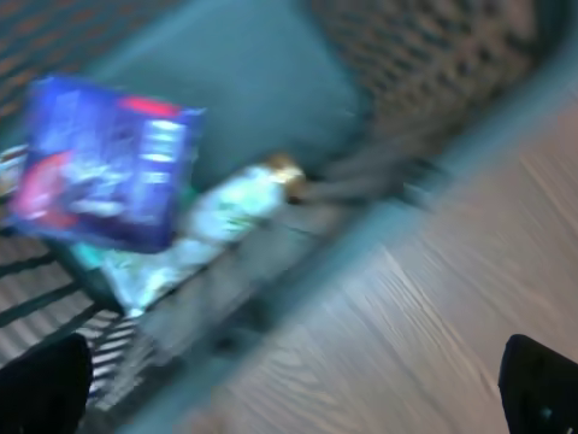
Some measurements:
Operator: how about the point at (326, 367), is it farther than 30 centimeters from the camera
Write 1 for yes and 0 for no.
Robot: 1
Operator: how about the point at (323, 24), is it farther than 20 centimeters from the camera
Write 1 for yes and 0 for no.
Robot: 1
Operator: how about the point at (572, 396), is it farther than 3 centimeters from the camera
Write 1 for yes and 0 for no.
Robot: 1
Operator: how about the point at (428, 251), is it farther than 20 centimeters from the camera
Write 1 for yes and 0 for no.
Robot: 1
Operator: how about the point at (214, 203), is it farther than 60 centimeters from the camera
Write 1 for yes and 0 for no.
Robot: 0
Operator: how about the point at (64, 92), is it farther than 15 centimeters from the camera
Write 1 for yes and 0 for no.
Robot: 1
